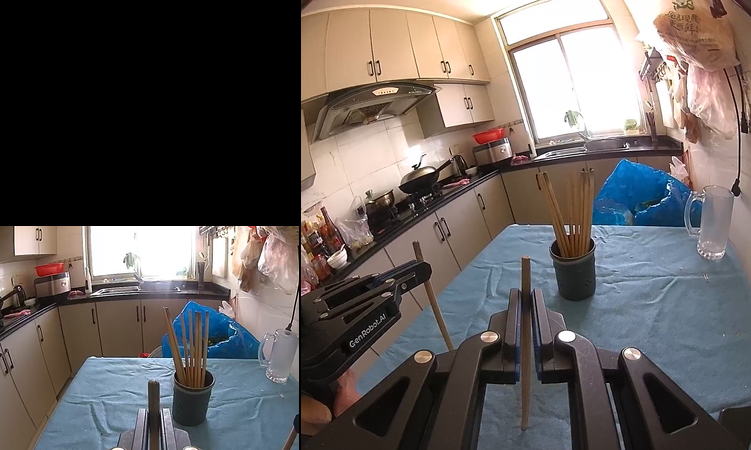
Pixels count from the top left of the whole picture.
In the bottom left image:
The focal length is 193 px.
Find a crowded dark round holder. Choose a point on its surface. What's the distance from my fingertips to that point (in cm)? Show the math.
Where the fingertips would meet: pixel (154, 415), depth ≈ 13.1 cm
Crowded dark round holder: pixel (192, 403), depth ≈ 35.0 cm
Forward = object depth - fingertip depth = 35.0 - 13.1 = 21.9 cm
Right of the fingertips ≈ 7.1 cm
Down from the fingertips ≈ 3.6 cm
Distance = √(forward² + right² + down²) = √(21.9² + 7.1² + 3.6²) = 23.3 cm
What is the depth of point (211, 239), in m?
1.466
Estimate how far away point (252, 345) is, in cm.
76.4
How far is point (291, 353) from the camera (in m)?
0.458
